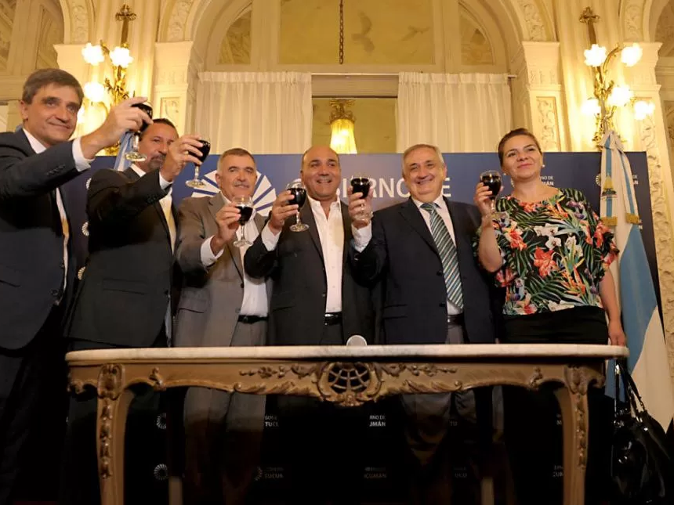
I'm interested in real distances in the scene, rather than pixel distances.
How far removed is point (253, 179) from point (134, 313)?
0.86 metres

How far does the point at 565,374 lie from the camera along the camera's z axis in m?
1.51

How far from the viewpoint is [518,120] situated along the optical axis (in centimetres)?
532

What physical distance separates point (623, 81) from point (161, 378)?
4.41 metres

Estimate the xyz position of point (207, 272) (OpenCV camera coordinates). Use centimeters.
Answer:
(-52, 8, 248)

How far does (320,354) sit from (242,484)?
116 cm

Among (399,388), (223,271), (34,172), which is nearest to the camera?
(399,388)

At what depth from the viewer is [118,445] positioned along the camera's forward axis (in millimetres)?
1509

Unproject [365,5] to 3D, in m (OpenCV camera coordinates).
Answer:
(0.27, -2.36, 5.92)

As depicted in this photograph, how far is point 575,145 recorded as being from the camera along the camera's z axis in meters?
4.66

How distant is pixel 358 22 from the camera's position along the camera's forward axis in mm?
5861

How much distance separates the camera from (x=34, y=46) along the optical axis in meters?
5.45

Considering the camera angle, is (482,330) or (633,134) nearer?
(482,330)

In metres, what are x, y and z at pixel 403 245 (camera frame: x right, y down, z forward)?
(0.26, -0.03, 2.45)

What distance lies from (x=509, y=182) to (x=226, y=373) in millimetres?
2710

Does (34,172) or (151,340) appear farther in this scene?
(151,340)

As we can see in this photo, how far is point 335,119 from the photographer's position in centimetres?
596

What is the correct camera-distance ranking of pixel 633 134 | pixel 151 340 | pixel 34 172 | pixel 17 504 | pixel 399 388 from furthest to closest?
pixel 633 134, pixel 17 504, pixel 151 340, pixel 34 172, pixel 399 388

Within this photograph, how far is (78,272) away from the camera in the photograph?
3469 millimetres

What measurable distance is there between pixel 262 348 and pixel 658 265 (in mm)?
3840

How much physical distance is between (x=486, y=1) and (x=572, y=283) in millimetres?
4205

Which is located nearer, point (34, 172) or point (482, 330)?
point (34, 172)

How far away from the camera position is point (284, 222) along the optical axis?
92.8 inches
